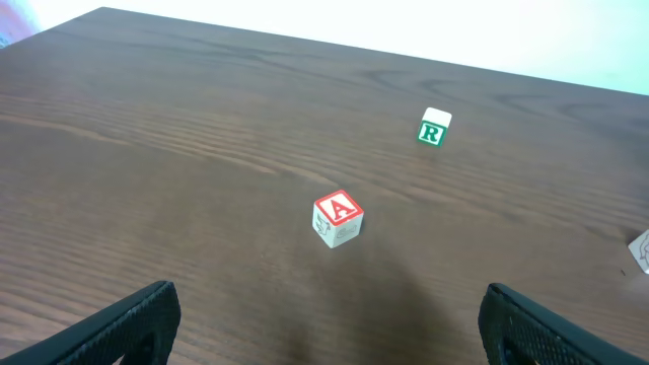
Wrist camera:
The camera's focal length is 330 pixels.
Question: 20 millimetres wide hole, the block at <339, 213> pass or not
(Y/N)
Answer: N

Question: please estimate depth for the block at <339, 213>
[millimetres]
Answer: 261

